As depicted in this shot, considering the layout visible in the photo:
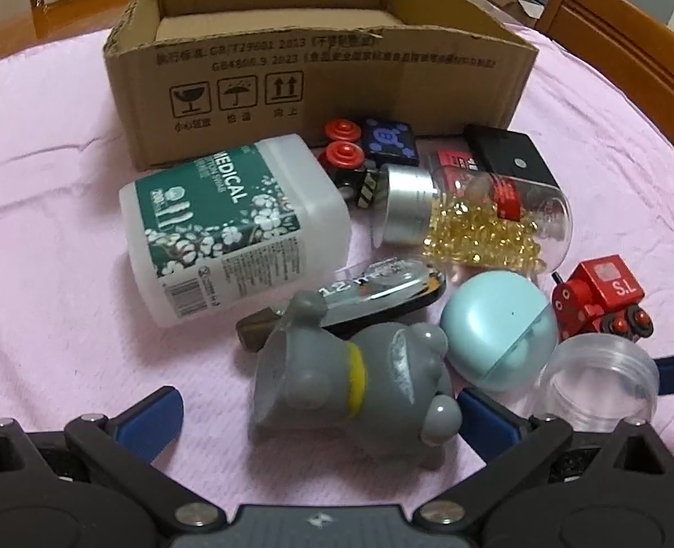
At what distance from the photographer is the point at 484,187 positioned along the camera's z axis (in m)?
0.17

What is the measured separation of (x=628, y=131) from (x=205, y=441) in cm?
45.6

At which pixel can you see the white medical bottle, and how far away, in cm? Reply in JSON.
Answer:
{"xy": [235, 230], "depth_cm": 14.3}

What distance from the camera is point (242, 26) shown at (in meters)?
0.33

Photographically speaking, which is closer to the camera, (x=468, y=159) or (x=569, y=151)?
(x=468, y=159)

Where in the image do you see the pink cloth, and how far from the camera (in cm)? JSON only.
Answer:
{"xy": [17, 280], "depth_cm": 16.2}

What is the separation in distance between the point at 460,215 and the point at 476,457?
0.326ft

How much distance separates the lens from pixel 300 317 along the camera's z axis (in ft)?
0.41

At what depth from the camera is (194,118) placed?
0.643 feet

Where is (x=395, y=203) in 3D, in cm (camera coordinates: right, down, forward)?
(2.4, -2.9, 16.9)

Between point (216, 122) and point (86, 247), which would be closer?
point (86, 247)

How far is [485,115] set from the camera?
25.4 centimetres

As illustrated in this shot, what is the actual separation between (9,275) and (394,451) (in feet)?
0.64

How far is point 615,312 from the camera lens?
0.553 feet

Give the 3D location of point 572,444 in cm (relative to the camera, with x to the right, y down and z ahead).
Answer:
(5.7, 4.0, 8.2)

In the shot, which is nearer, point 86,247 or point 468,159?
point 86,247

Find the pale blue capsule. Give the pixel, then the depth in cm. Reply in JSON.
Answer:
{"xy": [498, 331], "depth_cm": 15.6}

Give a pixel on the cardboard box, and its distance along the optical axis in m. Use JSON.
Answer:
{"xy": [314, 79], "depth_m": 0.200}

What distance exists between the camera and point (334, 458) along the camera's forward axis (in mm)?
140

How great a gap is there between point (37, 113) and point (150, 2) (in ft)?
0.43

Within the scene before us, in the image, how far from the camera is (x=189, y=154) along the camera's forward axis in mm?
214
